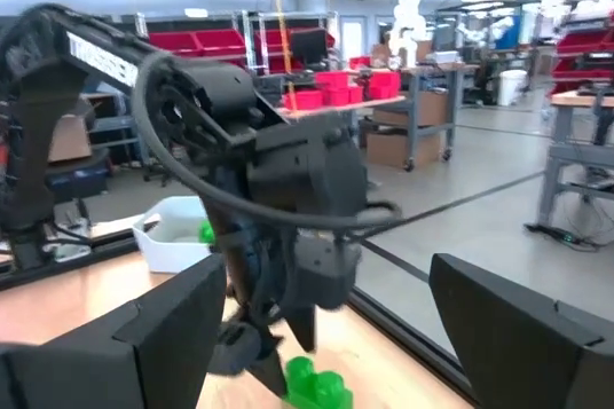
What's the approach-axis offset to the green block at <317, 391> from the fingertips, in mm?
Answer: About 145 mm
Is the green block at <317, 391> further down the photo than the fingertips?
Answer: Yes
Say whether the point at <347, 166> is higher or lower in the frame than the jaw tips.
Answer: Higher
